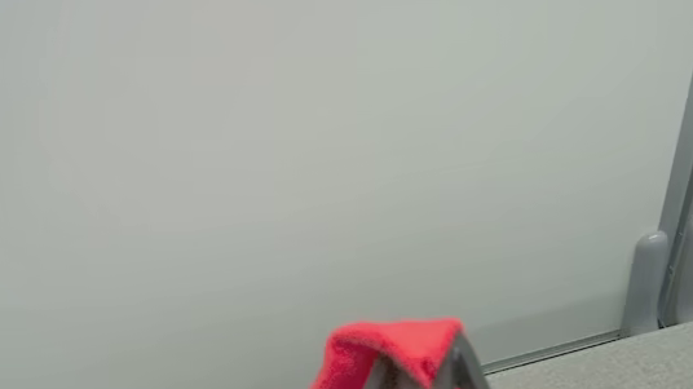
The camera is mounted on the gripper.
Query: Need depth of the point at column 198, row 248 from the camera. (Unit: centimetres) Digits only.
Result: 59.6
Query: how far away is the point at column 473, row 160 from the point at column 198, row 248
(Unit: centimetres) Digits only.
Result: 26.1
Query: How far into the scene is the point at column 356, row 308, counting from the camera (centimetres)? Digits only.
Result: 66.4
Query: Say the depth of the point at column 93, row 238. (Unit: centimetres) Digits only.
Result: 57.4
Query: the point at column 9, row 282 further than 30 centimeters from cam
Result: yes
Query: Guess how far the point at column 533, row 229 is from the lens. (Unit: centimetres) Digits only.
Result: 64.3
